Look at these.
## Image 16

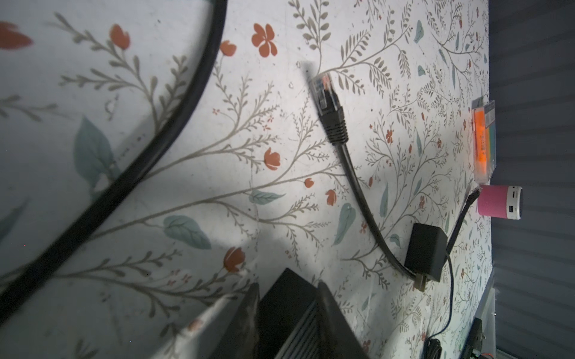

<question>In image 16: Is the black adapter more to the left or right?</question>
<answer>Right.</answer>
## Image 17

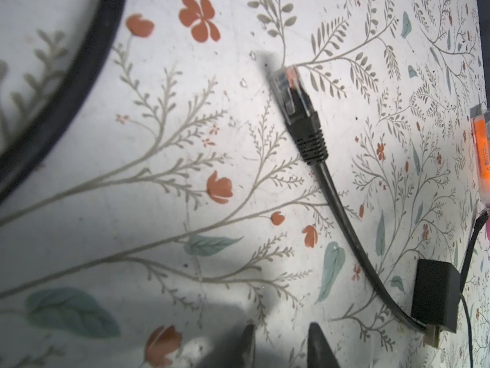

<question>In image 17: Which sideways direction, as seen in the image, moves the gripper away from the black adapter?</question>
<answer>Left.</answer>
